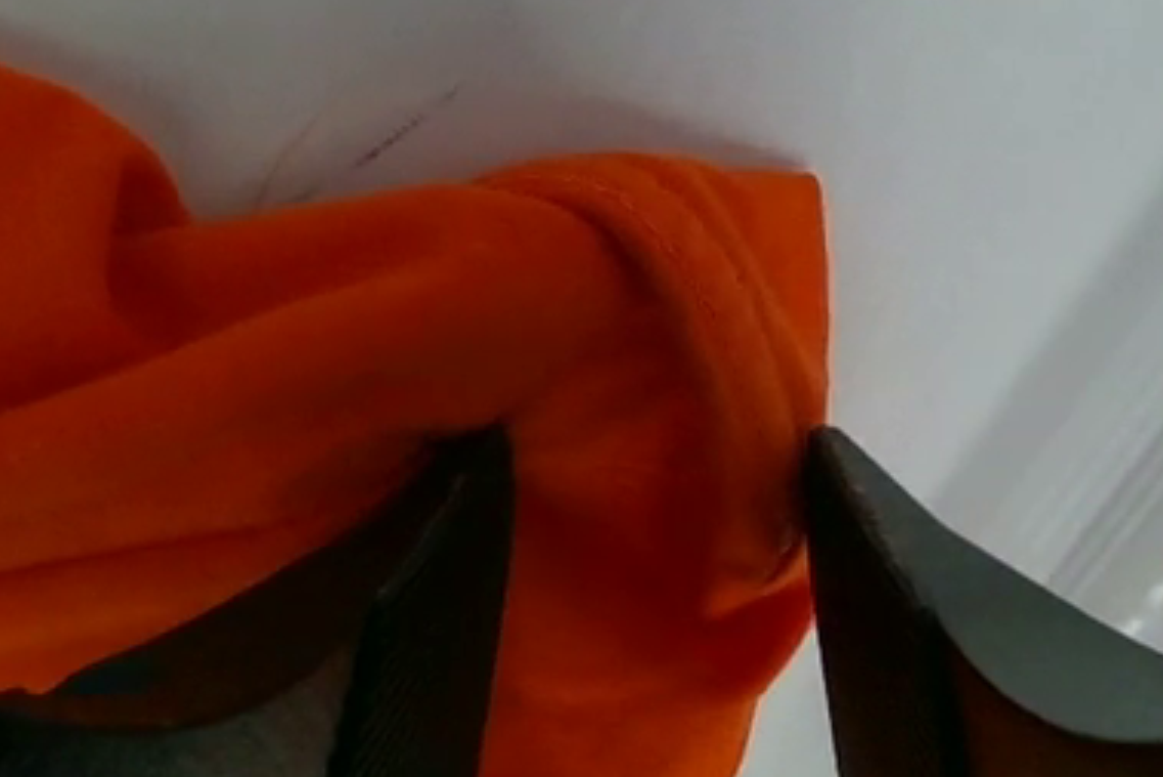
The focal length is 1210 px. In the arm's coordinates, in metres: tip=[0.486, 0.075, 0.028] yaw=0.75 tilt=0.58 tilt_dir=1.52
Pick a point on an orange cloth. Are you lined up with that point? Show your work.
Orange cloth: at (16, 409)
Going straight down, the gripper lands at: (650, 445)
Error right in the image ≈ -0.065 m
Error up in the image ≈ 0.025 m
Image right, in the arm's axes = (cos(yaw), sin(yaw)) = (cos(0.75), sin(0.75)) = (0.732, 0.682)
Image up, in the arm's axes = (-sin(yaw), cos(yaw)) = (-0.682, 0.732)
Move = error right × image right + error up × image up = -0.065 × (0.732, 0.682) + 0.025 × (-0.682, 0.732) = (-0.065, -0.026) m
Goal = tip + move = (0.486, 0.075) + (-0.065, -0.026) = (0.421, 0.049) m
Distance to move = √((-0.065)² + (-0.026)²) = 0.070 m
Lined up (within 0.02 m)? 0.070 ≥ 0.02, so no
